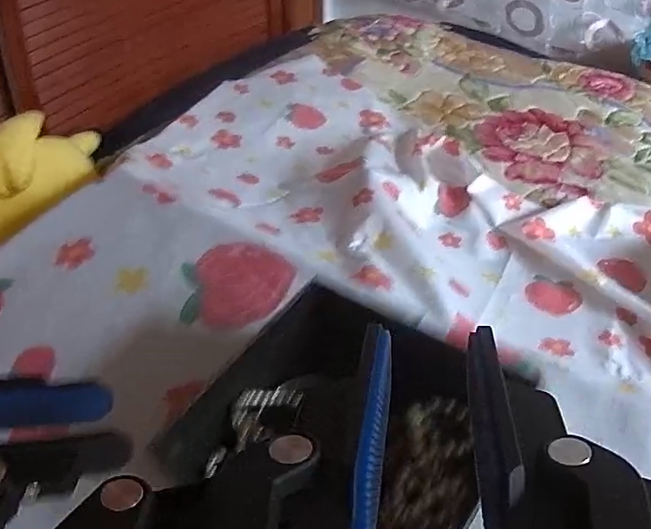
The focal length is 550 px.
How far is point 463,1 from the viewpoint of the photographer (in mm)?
1907

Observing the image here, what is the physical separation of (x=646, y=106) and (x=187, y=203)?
3.529 ft

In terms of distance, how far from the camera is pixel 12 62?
77.3 centimetres

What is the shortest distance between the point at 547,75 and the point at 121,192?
1075 millimetres

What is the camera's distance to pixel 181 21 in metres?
1.058

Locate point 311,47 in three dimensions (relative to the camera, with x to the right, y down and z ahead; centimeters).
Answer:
(-4.4, -49.2, 120.0)

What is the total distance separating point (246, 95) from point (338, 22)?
19.39 inches

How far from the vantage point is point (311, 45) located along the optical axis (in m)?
1.210

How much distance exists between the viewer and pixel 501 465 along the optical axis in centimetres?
7.6

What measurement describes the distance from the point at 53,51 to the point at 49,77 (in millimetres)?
46

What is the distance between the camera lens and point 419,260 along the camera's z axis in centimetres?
63.3

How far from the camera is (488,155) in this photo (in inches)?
37.52

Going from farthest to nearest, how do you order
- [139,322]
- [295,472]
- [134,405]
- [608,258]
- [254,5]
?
[254,5] → [608,258] → [139,322] → [134,405] → [295,472]

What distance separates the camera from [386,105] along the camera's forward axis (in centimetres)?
108.6

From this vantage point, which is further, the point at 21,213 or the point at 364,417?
the point at 21,213

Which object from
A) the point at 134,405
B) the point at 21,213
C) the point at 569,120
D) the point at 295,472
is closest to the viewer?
the point at 295,472

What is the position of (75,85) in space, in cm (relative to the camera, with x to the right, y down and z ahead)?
(-47.5, -31.1, 90.9)

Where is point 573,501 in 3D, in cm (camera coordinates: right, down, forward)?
(3.4, 3.5, 6.8)

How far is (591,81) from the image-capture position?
1.136 metres

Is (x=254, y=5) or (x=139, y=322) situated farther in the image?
(x=254, y=5)

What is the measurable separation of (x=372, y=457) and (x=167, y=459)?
0.563ft

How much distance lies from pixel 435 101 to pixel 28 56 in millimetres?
819

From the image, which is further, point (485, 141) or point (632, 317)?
point (485, 141)
